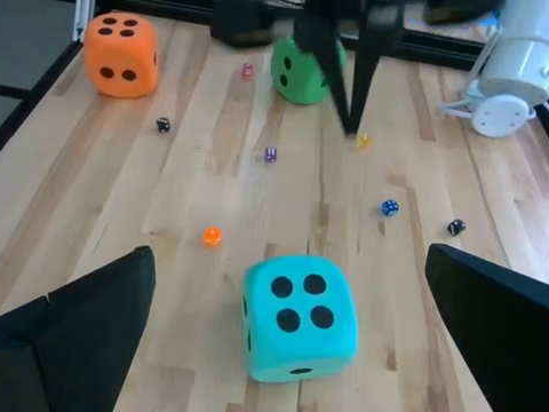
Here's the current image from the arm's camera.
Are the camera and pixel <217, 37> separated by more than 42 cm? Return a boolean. False
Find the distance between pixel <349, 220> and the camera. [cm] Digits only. 42.4
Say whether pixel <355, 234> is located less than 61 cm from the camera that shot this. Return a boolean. True
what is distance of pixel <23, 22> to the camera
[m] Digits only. 2.028
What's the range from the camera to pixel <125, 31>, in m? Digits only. 0.452
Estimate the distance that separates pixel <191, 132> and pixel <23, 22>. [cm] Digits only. 222.7
